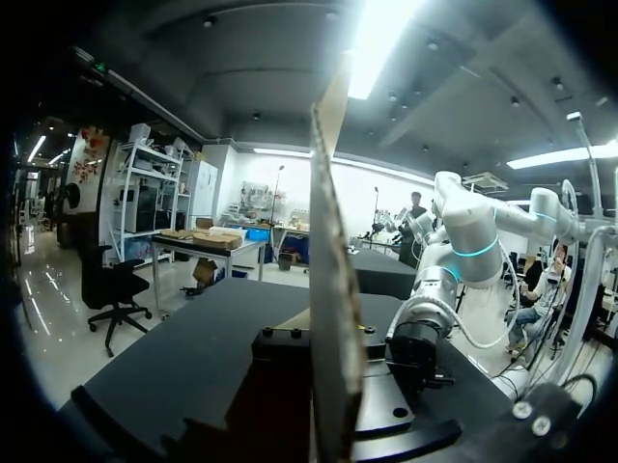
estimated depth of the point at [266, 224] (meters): 4.38
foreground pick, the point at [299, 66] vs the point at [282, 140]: point at [299, 66]
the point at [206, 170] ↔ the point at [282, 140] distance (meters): 1.87
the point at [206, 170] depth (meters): 3.39
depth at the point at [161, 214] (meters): 2.46
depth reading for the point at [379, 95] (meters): 2.65
